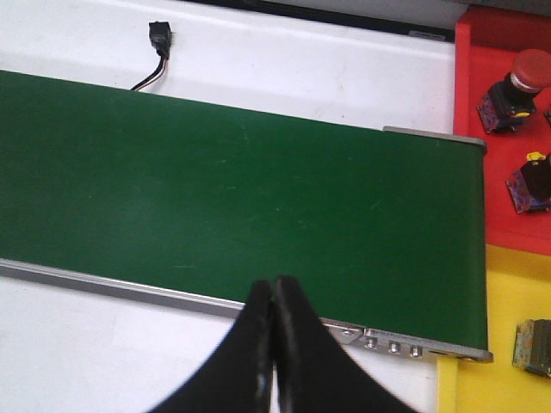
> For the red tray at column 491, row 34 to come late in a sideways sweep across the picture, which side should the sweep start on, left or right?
left
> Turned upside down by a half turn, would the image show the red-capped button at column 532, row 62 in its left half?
yes
